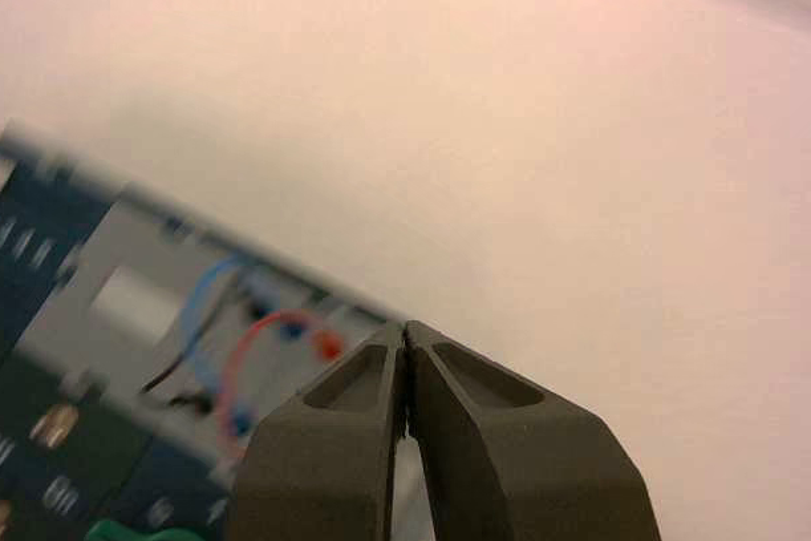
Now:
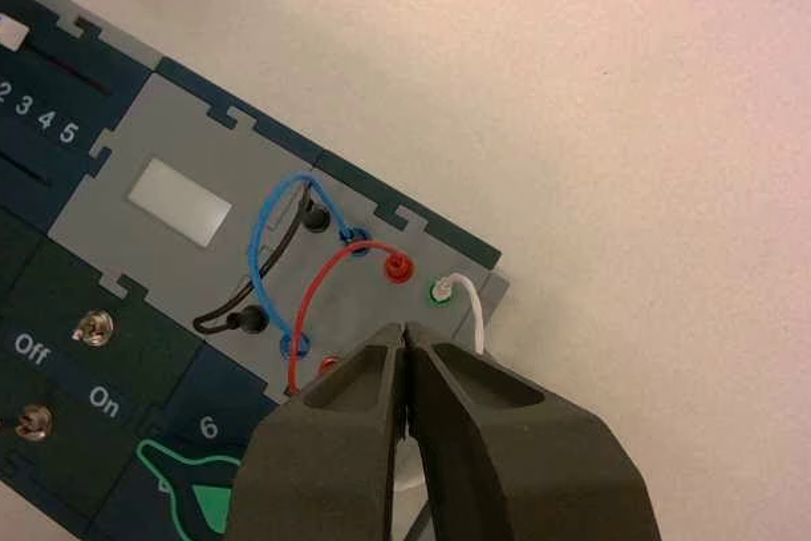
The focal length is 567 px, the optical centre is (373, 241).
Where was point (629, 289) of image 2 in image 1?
[549, 360]
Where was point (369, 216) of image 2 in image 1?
[304, 303]
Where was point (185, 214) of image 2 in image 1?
[142, 315]
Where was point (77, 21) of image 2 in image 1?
[57, 158]
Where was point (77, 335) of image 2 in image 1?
[39, 431]
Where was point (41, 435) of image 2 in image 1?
out of view
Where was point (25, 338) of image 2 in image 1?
out of view
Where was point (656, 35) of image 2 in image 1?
[546, 145]
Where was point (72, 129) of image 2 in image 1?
[45, 250]
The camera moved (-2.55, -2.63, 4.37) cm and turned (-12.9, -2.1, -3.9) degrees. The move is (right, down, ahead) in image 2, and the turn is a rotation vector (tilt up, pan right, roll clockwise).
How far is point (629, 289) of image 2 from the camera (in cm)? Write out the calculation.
Match in image 1: (549, 360)
Lens distortion: small
Corrected for the turn = (549, 360) rotated by (12.9, 2.1, 3.9) degrees = (564, 244)
Shift in x = 564 - 629 = -65 px
Pixels from centre = 564 - 373 = 191 px
Depth = (focal length · move right - pixels from centre · move ahead) / shift = (567 · (-2.55) - 191 · 4.37) / (-65) = (-1445.85 - 834.67) / (-65) = -2280.52 / (-65) = 35.1 cm
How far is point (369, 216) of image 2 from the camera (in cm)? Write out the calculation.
Match in image 1: (304, 303)
Lens distortion: small
Corrected for the turn = (304, 303) rotated by (12.9, 2.1, 3.9) degrees = (325, 171)
Shift in y = 171 - 216 = -45 px
Pixels from centre = 171 - 241 = -70 px
Depth = (focal length · move down - pixels from centre · move ahead) / shift = (567 · (-2.63) - (-70) · 4.37) / (-45) = (-1491.21 - (-305.9)) / (-45) = -1185.31 / (-45) = 26.3 cm
